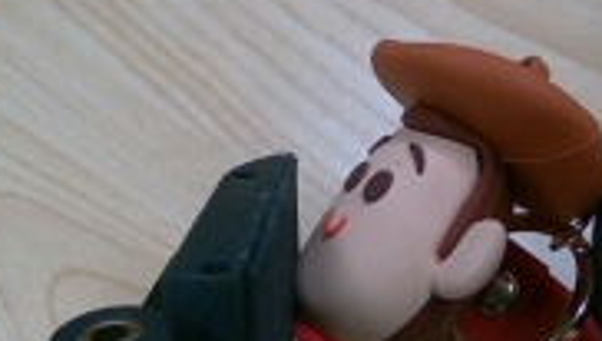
Query: In the actual world, pixel [491, 77] is how far from pixel [100, 51] (m)? Return JSON.
Result: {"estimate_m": 0.123}
Query: Camera distance of pixel [84, 273] (m)? Return JSON.
Result: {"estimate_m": 0.153}
Query: What's the depth of pixel [226, 226] in this frame (m)? Return JSON.
Result: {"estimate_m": 0.084}
Query: Can you tell how far pixel [339, 283] is from the camera (m)? Return JSON.
Result: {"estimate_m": 0.091}
Query: In the actual world, pixel [226, 226] is how far from pixel [398, 187] (m)? Return JSON.
Result: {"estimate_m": 0.023}
Query: Pixel [491, 77] is how far from the camera (m)? Return JSON.
Result: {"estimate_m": 0.088}
Query: Judging from the image, how far is pixel [84, 273] from pixel [501, 226] (m)? Return JSON.
Result: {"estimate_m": 0.095}
Query: distance from camera to pixel [398, 187] (m)? Return JSON.
Result: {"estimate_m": 0.093}
